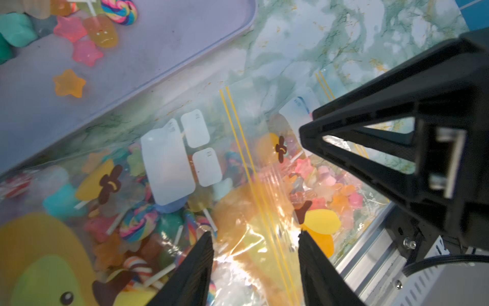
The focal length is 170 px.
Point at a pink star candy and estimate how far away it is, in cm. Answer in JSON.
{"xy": [87, 53], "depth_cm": 15.0}
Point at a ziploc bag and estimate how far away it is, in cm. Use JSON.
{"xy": [111, 212], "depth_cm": 12.0}
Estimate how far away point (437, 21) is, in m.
0.288
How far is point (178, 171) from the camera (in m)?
0.134
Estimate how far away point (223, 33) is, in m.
0.186
